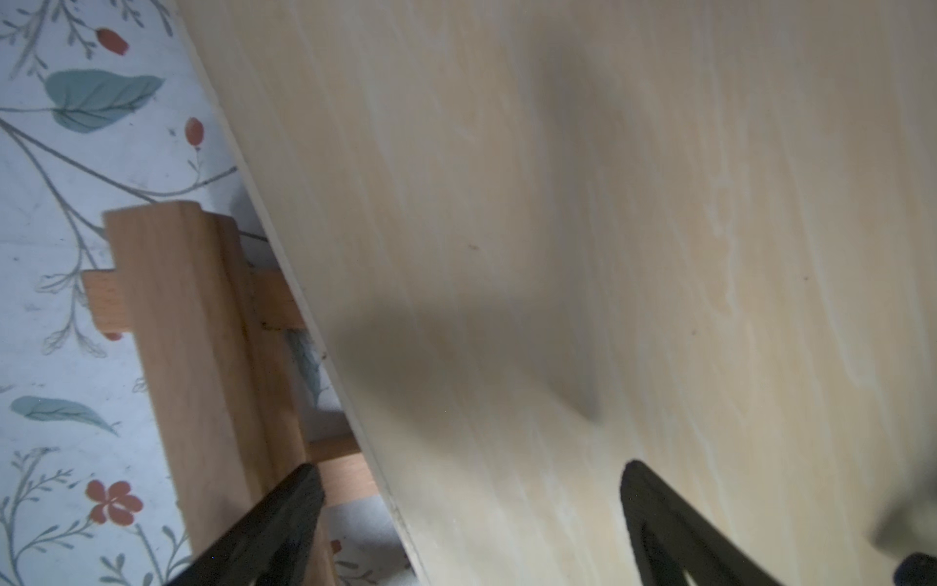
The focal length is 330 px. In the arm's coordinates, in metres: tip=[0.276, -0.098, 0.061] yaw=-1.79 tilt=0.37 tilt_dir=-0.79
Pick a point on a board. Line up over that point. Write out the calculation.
Board: pixel (597, 212)
Where the gripper would land: (463, 463)
Gap right in the picture ≈ 0.043 m
Gap up in the picture ≈ 0.072 m
Picture right, in the arm's axes = (cos(yaw), sin(yaw)) = (cos(-1.79), sin(-1.79)) = (-0.217, -0.976)
Picture up, in the arm's axes = (-sin(yaw), cos(yaw)) = (0.976, -0.217)
Move = gap right × picture right + gap up × picture up = 0.043 × (-0.217, -0.976) + 0.072 × (0.976, -0.217) = (0.061, -0.058) m
Target = tip + move = (0.276, -0.098) + (0.061, -0.058) = (0.337, -0.156) m
Length of the move = √(0.061² + (-0.058)²) = 0.084 m
Lined up before the move (within 0.02 m)? 0.084 ≥ 0.02, so no
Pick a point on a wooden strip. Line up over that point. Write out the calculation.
Wooden strip: pixel (102, 294)
Where the gripper would land: (463, 463)
Gap right in the picture ≈ -0.107 m
Gap up in the picture ≈ 0.050 m
Picture right, in the arm's axes = (cos(yaw), sin(yaw)) = (cos(-1.79), sin(-1.79)) = (-0.217, -0.976)
Picture up, in the arm's axes = (-sin(yaw), cos(yaw)) = (0.976, -0.217)
Move = gap right × picture right + gap up × picture up = -0.107 × (-0.217, -0.976) + 0.050 × (0.976, -0.217) = (0.072, 0.094) m
Target = tip + move = (0.276, -0.098) + (0.072, 0.094) = (0.348, -0.004) m
Length of the move = √(0.072² + 0.094²) = 0.118 m
Lined up before the move (within 0.02 m)? 0.118 ≥ 0.02, so no
